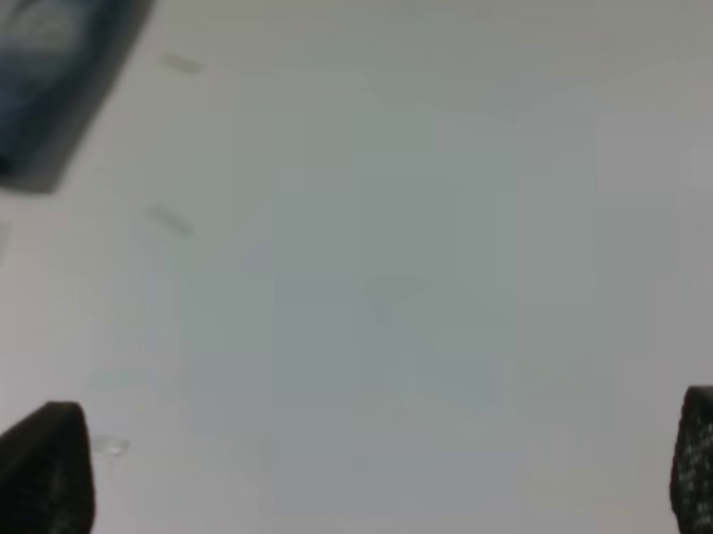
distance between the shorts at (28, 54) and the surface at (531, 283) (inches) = 14
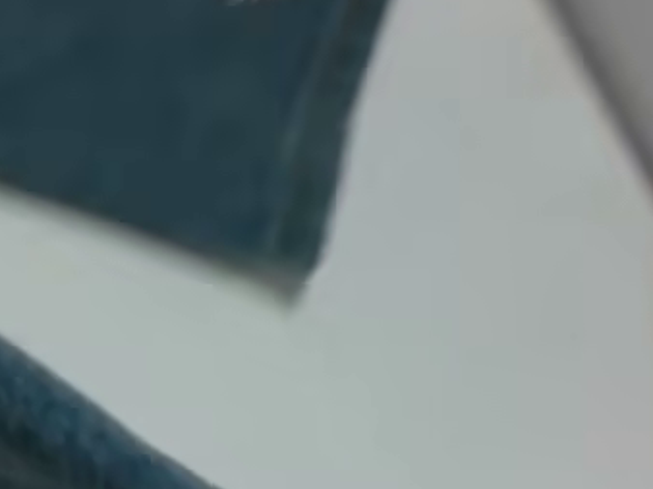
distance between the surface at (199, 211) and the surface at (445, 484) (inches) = 5
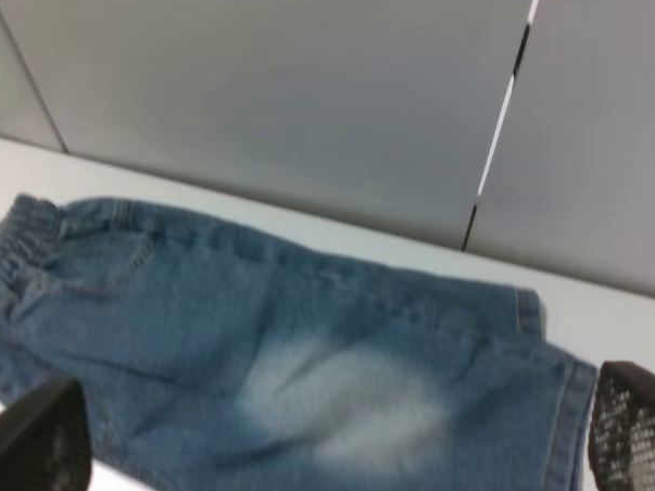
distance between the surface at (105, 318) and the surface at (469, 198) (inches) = 12
